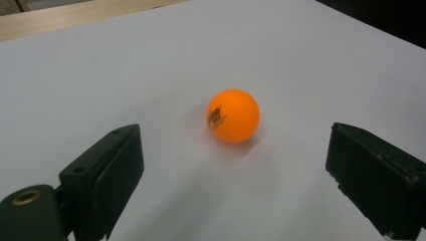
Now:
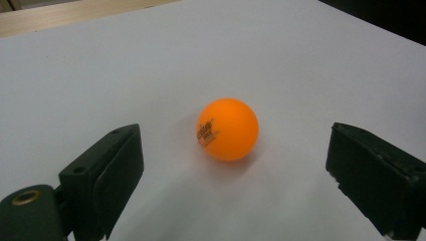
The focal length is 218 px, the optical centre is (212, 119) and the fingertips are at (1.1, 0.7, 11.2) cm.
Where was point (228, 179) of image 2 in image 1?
[233, 159]
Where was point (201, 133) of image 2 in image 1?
[211, 117]
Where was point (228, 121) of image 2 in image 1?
[234, 107]
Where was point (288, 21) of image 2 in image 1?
[289, 21]
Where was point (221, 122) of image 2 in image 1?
[228, 108]
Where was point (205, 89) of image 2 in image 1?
[212, 83]
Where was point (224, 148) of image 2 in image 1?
[230, 130]
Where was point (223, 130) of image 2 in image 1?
[230, 114]
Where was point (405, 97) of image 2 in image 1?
[397, 94]
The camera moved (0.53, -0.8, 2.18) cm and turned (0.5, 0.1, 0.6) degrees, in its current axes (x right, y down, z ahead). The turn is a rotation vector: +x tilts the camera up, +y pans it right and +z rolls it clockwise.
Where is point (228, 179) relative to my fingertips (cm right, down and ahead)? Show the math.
Same point in image 1: (233, 159)
Lens distortion: small
Corrected for the turn = (233, 159) rotated by (-0.5, -0.1, -0.6) degrees = (233, 161)
Shift in y = 161 - 179 = -18 px
Pixels from centre = 161 - 119 = 42 px
Depth = (focal length · move down - pixels from centre · move ahead) / shift = (218 · (-0.8) - 42 · 2.18) / (-18) = (-174.4 - 91.56) / (-18) = -265.96 / (-18) = 14.8 cm
Right of the camera = (x - centre x) · depth / focal length = (228 - 212) · 14.8 / 218 = 1.1 cm
Down from the camera = (y - centre y) · depth / focal length = (179 - 119) · 14.8 / 218 = 4.1 cm
From the fingertips = (right, down, depth) - fingertips = (1.1, 4.1, 14.8) - (1.1, 0.7, 11.2) = (0.0, 3.4, 3.6) cm
Would closing now pinch that exact spot? no
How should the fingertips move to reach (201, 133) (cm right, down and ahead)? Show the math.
Same point in image 1: (211, 117)
Lens distortion: small
Corrected for the turn = (211, 117) rotated by (-0.5, -0.1, -0.6) degrees = (211, 119)
Shift in y = 119 - 133 = -14 px
Pixels from centre = 119 - 119 = 0 px
Depth = (focal length · move down - pixels from centre · move ahead) / shift = (218 · (-0.8) - 0 · 2.18) / (-14) = (-174.4 - 0) / (-14) = -174.4 / (-14) = 12.5 cm
Right of the camera = (x - centre x) · depth / focal length = (201 - 212) · 12.5 / 218 = -0.6 cm
Down from the camera = (y - centre y) · depth / focal length = (133 - 119) · 12.5 / 218 = 0.8 cm
From the fingertips = (right, down, depth) - fingertips = (-0.6, 0.8, 12.5) - (1.1, 0.7, 11.2) = (-1.7, 0.1, 1.3) cm
Would closing now pinch that exact spot? maybe
